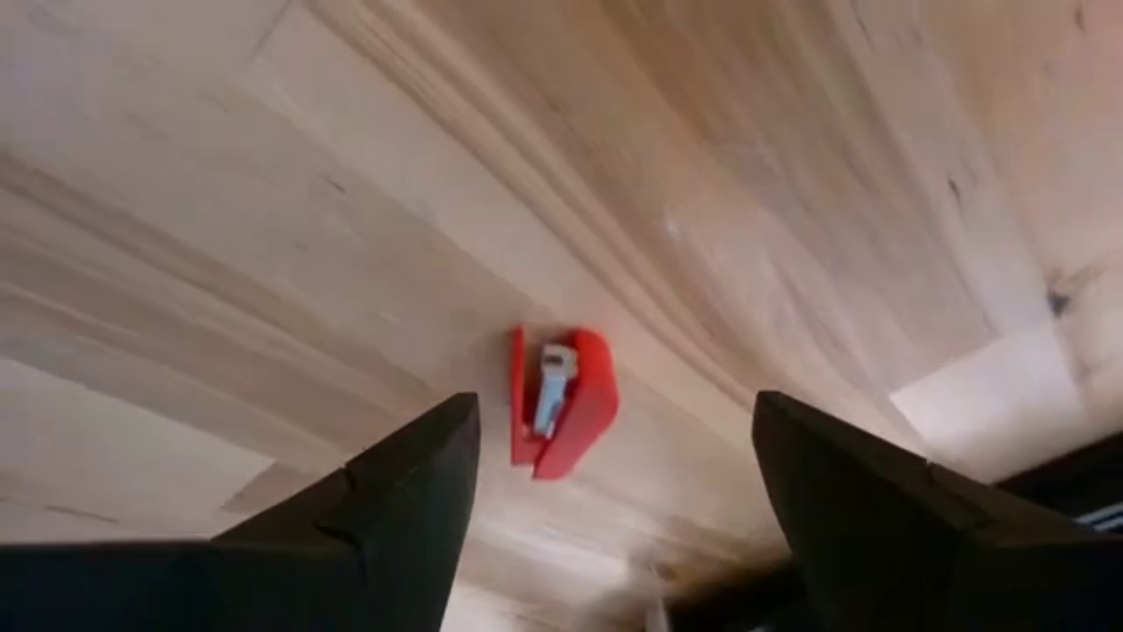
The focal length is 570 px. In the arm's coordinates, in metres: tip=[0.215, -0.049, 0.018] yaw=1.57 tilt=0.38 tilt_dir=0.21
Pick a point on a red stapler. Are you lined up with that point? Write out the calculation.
Red stapler: pixel (562, 401)
Going straight down, the gripper lands at: (606, 301)
Gap right in the image ≈ -0.012 m
Gap up in the image ≈ -0.015 m
Image right, in the arm's axes = (cos(yaw), sin(yaw)) = (cos(1.57), sin(1.57)) = (0.001, 1.000)
Image up, in the arm's axes = (-sin(yaw), cos(yaw)) = (-1.000, 0.001)
Move = gap right × image right + gap up × image up = -0.012 × (0.001, 1.000) + (-0.015) × (-1.000, 0.001) = (0.015, -0.012) m
Target = tip + move = (0.215, -0.049) + (0.015, -0.012) = (0.230, -0.061) m
Distance to move = √(0.015² + (-0.012)²) = 0.019 m
Lined up (within 0.02 m)? 0.019 < 0.02, so yes
